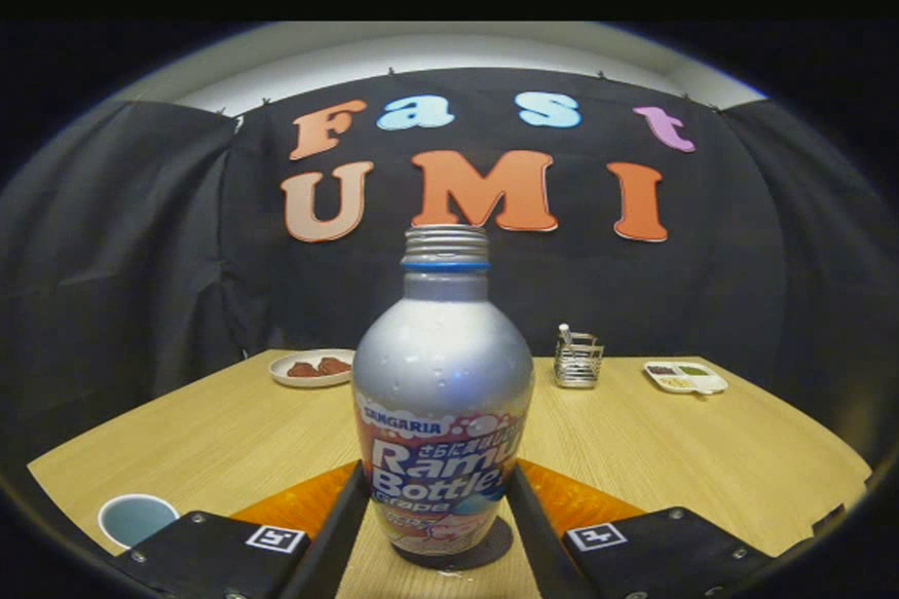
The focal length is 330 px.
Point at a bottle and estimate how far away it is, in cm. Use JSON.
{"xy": [444, 360], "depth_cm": 9.7}
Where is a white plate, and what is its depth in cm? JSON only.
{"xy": [321, 380], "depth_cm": 57.2}
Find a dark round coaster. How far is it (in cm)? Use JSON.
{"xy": [489, 550], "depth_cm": 19.5}
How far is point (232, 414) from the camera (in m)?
0.452
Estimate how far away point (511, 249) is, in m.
0.749
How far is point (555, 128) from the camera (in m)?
0.628
